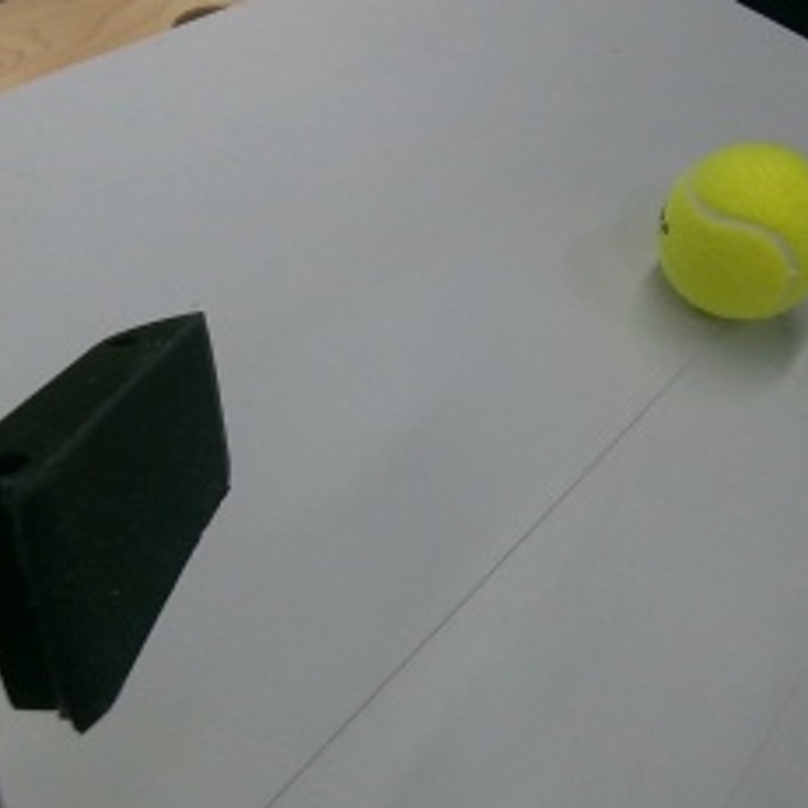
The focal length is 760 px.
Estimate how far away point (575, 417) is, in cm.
27.4
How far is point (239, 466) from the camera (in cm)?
24.3
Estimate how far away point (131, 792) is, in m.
0.188
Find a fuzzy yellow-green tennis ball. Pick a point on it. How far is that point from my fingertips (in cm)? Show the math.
Where the fingertips would meet: at (530, 387), depth ≈ 10.8 cm
Fuzzy yellow-green tennis ball: at (750, 222), depth ≈ 26.5 cm
Forward = object depth − fingertip depth = 26.5 − 10.8 = 15.7 cm
Right of the fingertips ≈ 8.4 cm
Down from the fingertips ≈ -6.5 cm
Straight-line distance = √(forward² + right² + down²) = √(15.7² + 8.4² + (-6.5)²) = 19.0 cm
